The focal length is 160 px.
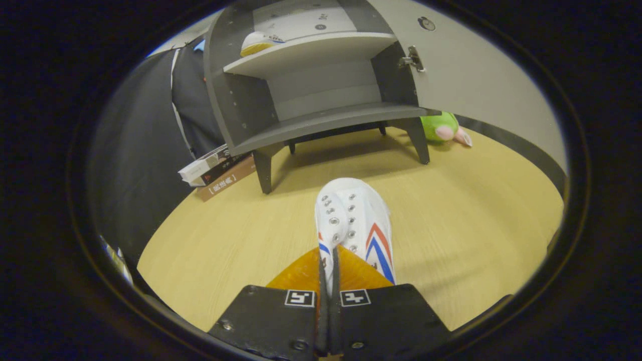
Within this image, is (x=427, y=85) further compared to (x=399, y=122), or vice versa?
(x=399, y=122)

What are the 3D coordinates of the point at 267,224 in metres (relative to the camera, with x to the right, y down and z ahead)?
(-0.099, 0.072, 0.255)

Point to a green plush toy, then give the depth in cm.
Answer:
(441, 128), 29.3 cm

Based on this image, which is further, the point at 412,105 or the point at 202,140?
the point at 202,140

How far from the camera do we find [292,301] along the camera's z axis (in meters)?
0.060

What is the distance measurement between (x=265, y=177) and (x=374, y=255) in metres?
0.274

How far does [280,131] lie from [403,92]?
10.53 inches

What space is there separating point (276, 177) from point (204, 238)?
9.54 inches

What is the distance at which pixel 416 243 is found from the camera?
16.5 centimetres

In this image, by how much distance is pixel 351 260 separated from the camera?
115 mm

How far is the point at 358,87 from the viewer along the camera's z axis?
40.8cm

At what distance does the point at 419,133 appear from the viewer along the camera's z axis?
262 mm

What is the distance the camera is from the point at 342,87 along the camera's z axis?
16.16 inches

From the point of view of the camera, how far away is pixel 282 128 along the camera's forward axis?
0.956 feet

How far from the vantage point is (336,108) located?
44.8 cm

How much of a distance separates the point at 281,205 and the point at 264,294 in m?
0.238

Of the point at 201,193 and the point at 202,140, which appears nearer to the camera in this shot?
the point at 201,193

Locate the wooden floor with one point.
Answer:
(476, 210)

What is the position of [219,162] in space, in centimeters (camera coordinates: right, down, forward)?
(-32.3, -8.6, 41.6)
